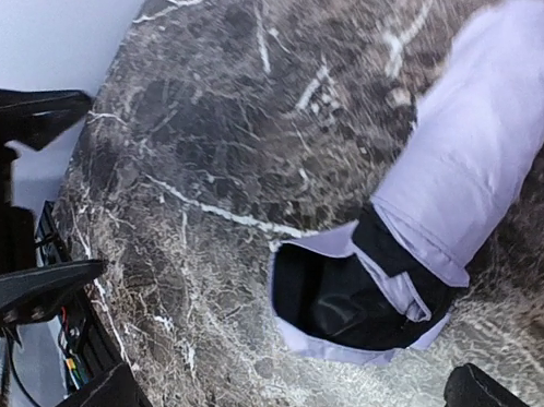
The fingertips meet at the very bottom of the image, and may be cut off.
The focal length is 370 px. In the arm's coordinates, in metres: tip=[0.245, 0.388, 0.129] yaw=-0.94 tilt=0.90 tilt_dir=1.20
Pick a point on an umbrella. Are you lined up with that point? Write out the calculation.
Umbrella: at (476, 145)
Spot straight below the gripper: (368, 364)
Error right in the picture ≈ 0.051 m
Error up in the picture ≈ 0.079 m
Picture right, in the arm's axes = (cos(yaw), sin(yaw)) = (cos(-0.94), sin(-0.94)) = (0.590, -0.808)
Picture up, in the arm's axes = (-sin(yaw), cos(yaw)) = (0.808, 0.590)
Move = error right × picture right + error up × picture up = 0.051 × (0.590, -0.808) + 0.079 × (0.808, 0.590) = (0.094, 0.005) m
Goal = tip + move = (0.245, 0.388) + (0.094, 0.005) = (0.339, 0.393) m
Length of the move = √(0.094² + 0.005²) = 0.094 m
Lined up (within 0.02 m)? 0.094 ≥ 0.02, so no
